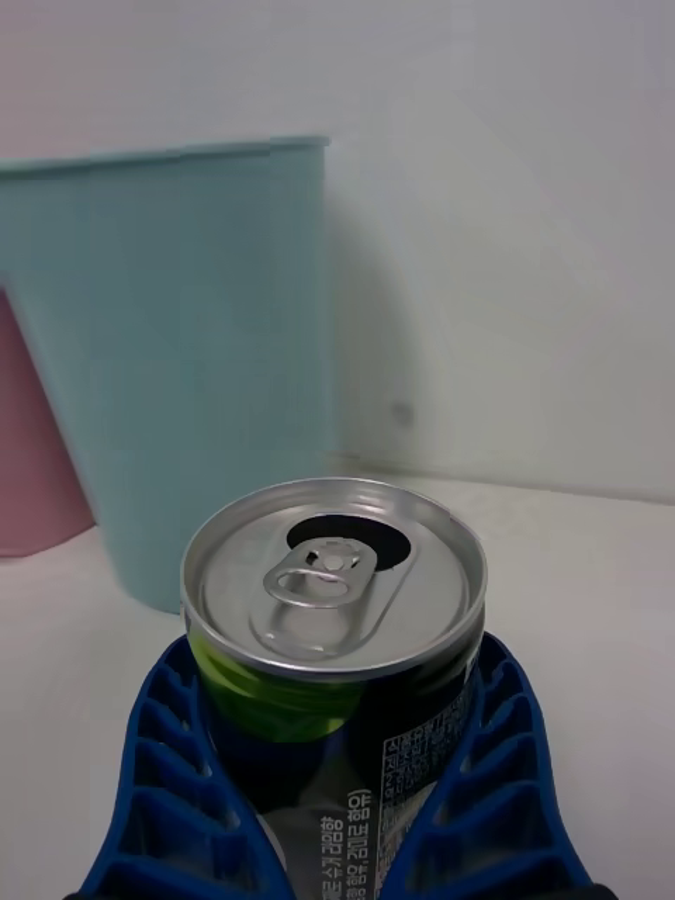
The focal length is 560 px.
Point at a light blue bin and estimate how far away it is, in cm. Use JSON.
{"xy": [179, 339], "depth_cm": 21.8}
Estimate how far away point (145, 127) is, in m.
0.343
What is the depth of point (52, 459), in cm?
33.6
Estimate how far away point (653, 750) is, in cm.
21.6
